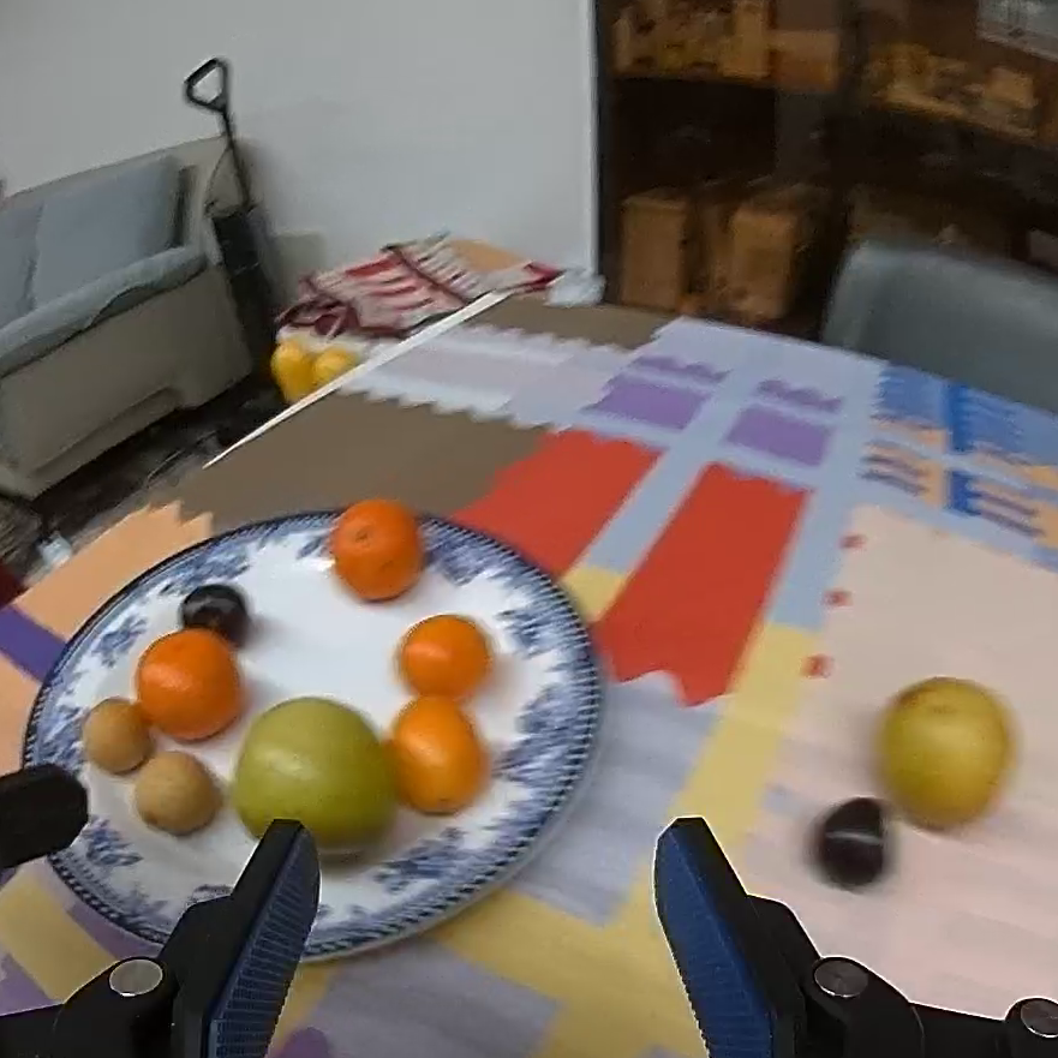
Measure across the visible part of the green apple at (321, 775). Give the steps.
True size ≈ 4.7 cm
Edge pixels: (239, 750), (400, 800)
Size in pixels = sqrt((400 - 239)^2 + (800 - 750)^2) = 169 px
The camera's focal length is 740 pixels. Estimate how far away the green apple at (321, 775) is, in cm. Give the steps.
Distance from the camera = focal length * true size / size in pixels = 740 * 4.7 / 169 = 20.6 cm
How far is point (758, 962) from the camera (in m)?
0.077
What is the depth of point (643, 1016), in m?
0.178
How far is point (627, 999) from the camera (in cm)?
18.2
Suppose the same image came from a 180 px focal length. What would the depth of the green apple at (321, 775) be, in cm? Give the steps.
Distance from the camera = focal length * true size / size in pixels = 180 * 4.7 / 169 = 5.0 cm
